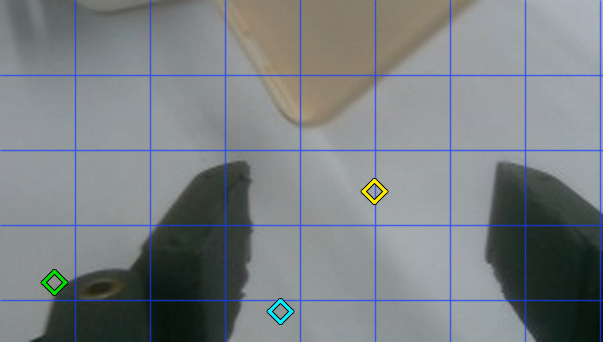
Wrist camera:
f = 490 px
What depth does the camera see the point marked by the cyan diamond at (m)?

0.190 m.

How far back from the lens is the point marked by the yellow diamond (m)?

0.224 m.

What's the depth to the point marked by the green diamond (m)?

0.196 m.

